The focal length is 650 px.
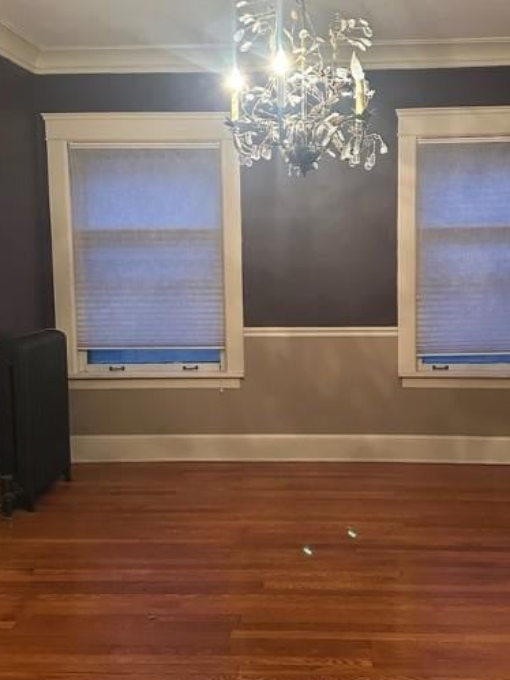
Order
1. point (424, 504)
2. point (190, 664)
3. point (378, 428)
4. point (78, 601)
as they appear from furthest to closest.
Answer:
point (378, 428), point (424, 504), point (78, 601), point (190, 664)

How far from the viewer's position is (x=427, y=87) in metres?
4.04

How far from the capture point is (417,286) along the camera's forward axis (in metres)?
4.22

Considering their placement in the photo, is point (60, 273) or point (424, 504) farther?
point (60, 273)

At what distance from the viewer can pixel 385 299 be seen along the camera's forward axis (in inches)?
168

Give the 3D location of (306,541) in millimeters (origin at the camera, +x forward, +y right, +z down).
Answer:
(3333, 261, 1010)

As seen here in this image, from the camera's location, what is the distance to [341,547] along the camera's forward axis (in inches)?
128

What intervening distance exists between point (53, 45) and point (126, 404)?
2344mm

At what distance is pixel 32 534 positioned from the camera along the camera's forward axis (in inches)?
140

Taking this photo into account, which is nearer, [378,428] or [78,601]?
[78,601]

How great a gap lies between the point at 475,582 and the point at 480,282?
1.98 m

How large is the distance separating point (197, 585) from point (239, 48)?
7.33 feet

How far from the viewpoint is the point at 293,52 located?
2106 mm

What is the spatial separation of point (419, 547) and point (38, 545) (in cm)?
190

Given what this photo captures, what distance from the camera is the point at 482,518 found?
3514 mm

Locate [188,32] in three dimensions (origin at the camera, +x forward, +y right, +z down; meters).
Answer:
(3.67, -0.38, -1.76)

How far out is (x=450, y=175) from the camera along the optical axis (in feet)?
13.4

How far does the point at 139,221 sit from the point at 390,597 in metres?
2.76

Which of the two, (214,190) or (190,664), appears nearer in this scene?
(190,664)

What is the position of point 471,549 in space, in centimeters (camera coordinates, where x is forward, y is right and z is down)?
(318, 105, 102)

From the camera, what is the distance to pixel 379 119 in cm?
406

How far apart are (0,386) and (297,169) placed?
7.61ft

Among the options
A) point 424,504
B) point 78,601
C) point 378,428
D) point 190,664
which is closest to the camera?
point 190,664
